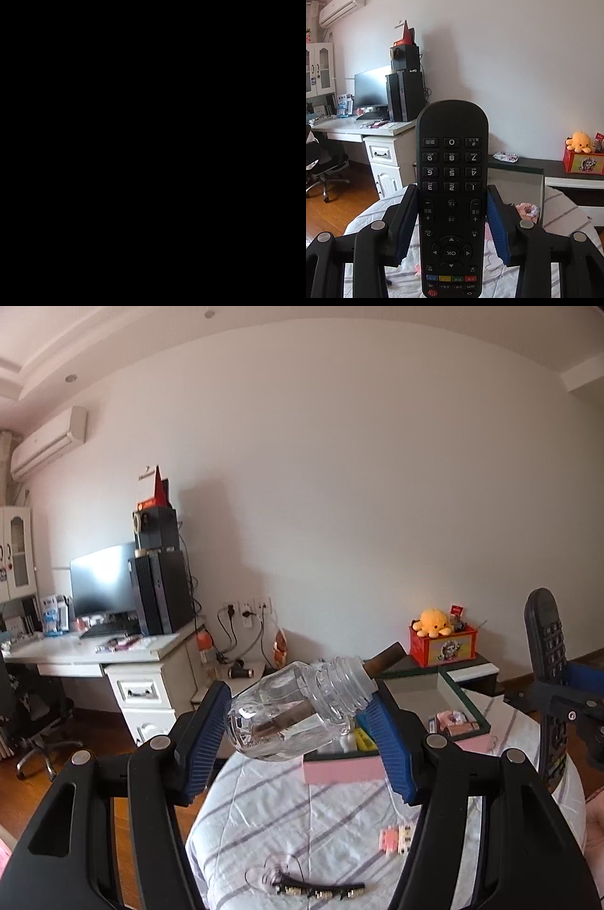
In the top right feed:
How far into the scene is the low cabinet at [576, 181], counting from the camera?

Maybe 101.4 centimetres.

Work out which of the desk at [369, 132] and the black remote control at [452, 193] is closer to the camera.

The black remote control is closer.

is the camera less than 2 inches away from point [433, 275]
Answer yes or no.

no

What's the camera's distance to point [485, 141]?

Roughly 11.1 centimetres.

